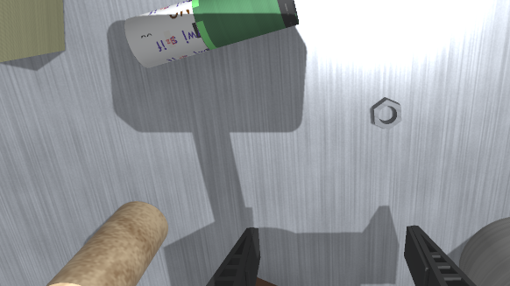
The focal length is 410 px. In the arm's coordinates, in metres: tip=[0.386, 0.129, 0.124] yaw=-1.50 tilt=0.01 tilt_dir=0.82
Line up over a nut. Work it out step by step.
Nut: at (393, 120)
Going straight down, the gripper lands at: (328, 203)
Gap right in the image: about 0.030 m
Gap up in the image: about 0.048 m
Image right, in the arm's axes = (cos(yaw), sin(yaw)) = (cos(-1.50), sin(-1.50)) = (0.071, -0.997)
Image up, in the arm's axes = (-sin(yaw), cos(yaw)) = (0.997, 0.071)
Move = gap right * image right + gap up * image up = 0.030 * (0.071, -0.997) + 0.048 * (0.997, 0.071) = (0.050, -0.027) m
New position = tip + move = (0.386, 0.129) + (0.050, -0.027) = (0.436, 0.102) m
Length of the move = sqrt(0.050^2 + (-0.027)^2) = 0.057 m
Lined up already (within 0.02 m)? 0.057 >= 0.02, so no
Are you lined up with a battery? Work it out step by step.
Battery: at (212, 20)
Going straight down, the gripper lands at: (328, 203)
Gap right in the image: about -0.048 m
Gap up in the image: about 0.094 m
Image right, in the arm's axes = (cos(yaw), sin(yaw)) = (cos(-1.50), sin(-1.50)) = (0.071, -0.997)
Image up, in the arm's axes = (-sin(yaw), cos(yaw)) = (0.997, 0.071)
Move = gap right * image right + gap up * image up = -0.048 * (0.071, -0.997) + 0.094 * (0.997, 0.071) = (0.090, 0.055) m
New position = tip + move = (0.386, 0.129) + (0.090, 0.055) = (0.476, 0.184) m
Length of the move = sqrt(0.090^2 + 0.055^2) = 0.105 m
Lined up (within 0.02 m)? 0.105 >= 0.02, so no
